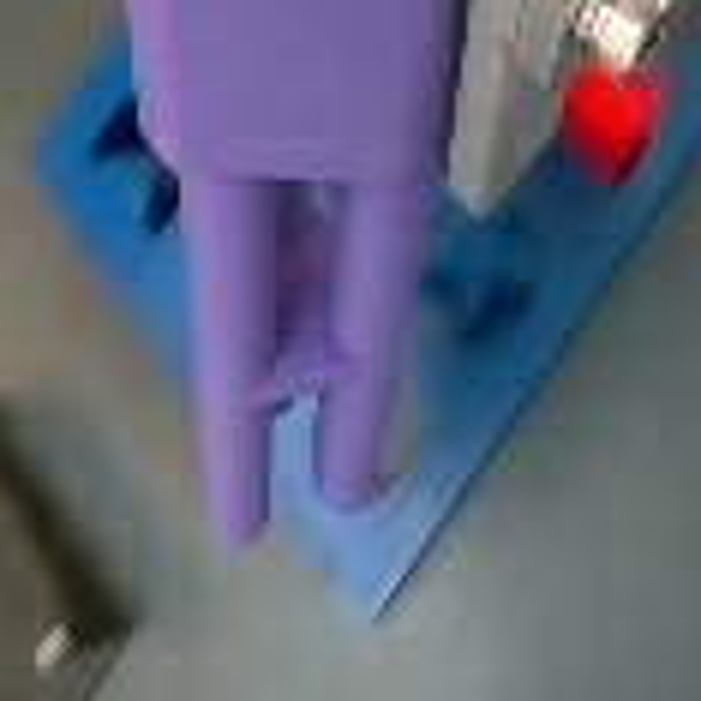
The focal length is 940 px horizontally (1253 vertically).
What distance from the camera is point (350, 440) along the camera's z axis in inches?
7.74

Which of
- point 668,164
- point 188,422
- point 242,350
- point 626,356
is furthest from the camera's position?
point 188,422

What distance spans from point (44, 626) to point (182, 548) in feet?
0.239

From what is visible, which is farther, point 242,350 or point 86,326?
point 86,326

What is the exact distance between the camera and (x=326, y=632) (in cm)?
45.0

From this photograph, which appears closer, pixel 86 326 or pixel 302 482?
pixel 302 482

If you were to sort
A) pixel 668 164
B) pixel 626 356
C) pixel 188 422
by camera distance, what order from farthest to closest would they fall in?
1. pixel 188 422
2. pixel 626 356
3. pixel 668 164

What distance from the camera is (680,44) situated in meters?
0.399

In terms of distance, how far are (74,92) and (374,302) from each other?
1.033 ft

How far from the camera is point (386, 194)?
0.150 metres

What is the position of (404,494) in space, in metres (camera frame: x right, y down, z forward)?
(0.022, 0.044, 0.399)

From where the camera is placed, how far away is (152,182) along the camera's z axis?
0.432 metres

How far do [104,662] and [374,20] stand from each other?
395 mm

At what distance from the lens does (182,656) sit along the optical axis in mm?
459

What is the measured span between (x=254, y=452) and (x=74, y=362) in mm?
318

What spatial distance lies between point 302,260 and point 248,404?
2.5 cm

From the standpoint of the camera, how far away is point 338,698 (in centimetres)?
44.7

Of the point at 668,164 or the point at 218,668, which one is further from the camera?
the point at 218,668

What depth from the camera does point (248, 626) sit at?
1.495ft

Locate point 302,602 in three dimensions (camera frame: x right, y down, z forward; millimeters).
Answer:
(-23, 87, 453)

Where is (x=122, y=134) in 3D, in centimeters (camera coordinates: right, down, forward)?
(-11.2, -8.0, 45.0)

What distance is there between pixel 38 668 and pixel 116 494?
7.1 cm

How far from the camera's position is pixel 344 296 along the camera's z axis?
0.171 m
